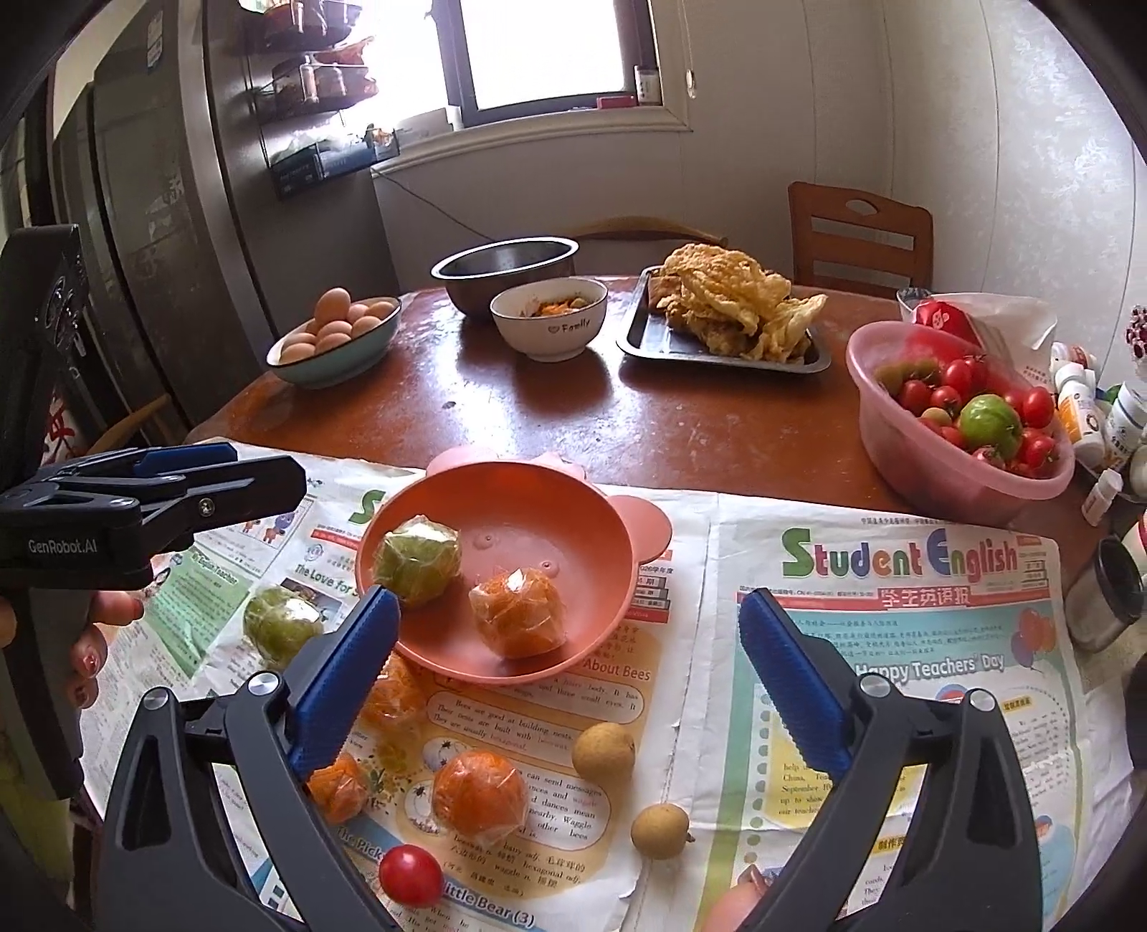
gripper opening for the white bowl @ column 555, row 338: 10.2 cm
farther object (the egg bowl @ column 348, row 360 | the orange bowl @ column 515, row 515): the egg bowl
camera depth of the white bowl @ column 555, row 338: 38.2 cm
